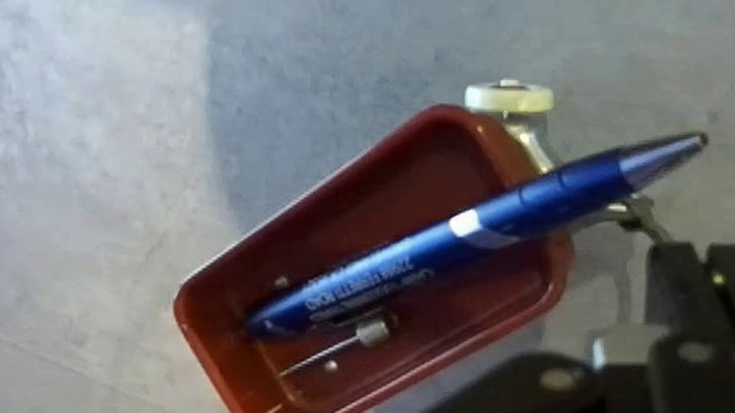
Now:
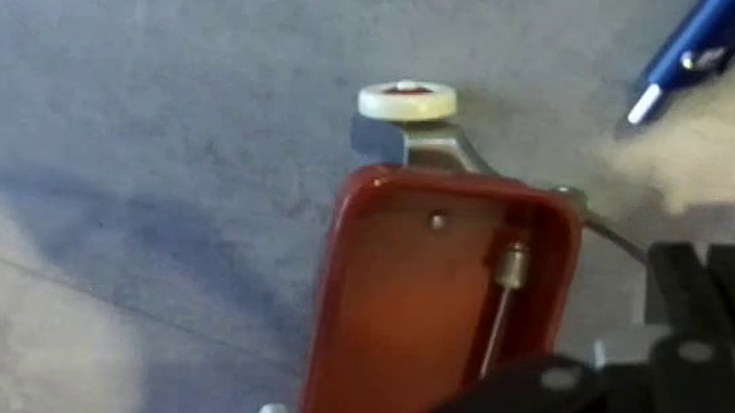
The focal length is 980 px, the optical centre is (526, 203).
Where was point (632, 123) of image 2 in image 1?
out of view
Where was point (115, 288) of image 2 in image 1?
out of view
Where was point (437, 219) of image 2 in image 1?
out of view
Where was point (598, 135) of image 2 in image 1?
out of view
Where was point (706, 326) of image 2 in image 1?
on the gripper
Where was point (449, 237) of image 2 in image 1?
out of view
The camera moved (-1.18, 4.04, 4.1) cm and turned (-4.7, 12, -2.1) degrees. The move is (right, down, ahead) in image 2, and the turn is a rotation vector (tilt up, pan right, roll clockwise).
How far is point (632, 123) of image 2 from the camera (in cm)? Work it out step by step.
Same point in image 1: out of view, so can't triangulate
Estimated depth: about 20.7 cm
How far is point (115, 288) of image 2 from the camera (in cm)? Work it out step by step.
Same point in image 1: out of view, so can't triangulate
Estimated depth: about 26.5 cm
